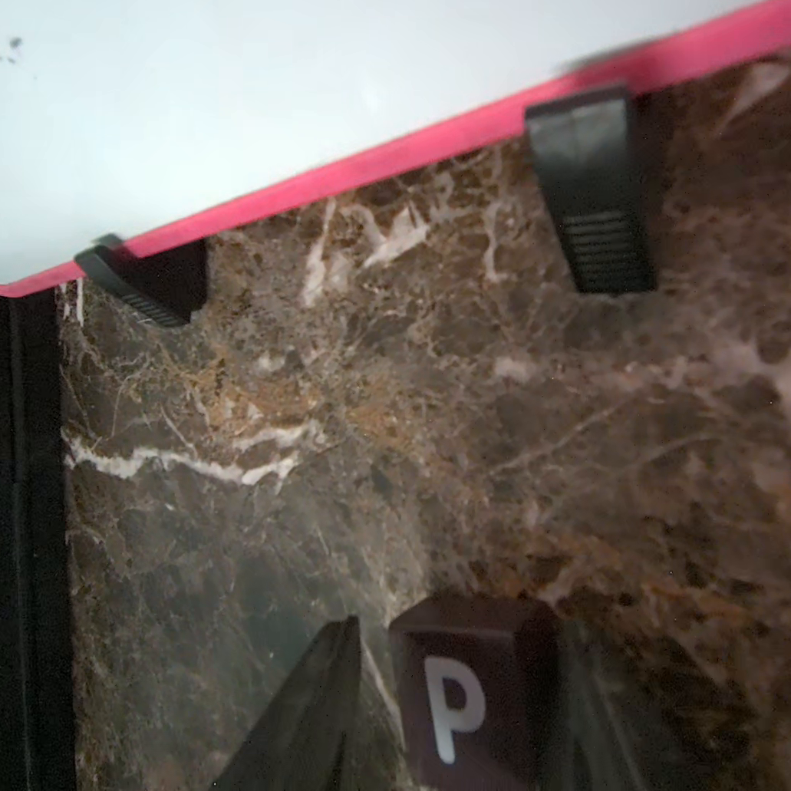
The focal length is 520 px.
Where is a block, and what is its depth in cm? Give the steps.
Location: (472, 645)
Endpoints: (398, 693), (553, 693)
Apparent size = 553 − 398 = 155 px
Actual size ≈ 3.0 cm
Distance = focal length × actual size ÷ apparent size = 520 × 3.0 ÷ 155 = 10.1 cm
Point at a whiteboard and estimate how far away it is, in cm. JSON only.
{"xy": [42, 60], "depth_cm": 9.6}
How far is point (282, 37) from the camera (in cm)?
8.0
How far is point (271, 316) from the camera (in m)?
0.148
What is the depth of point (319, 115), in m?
0.091
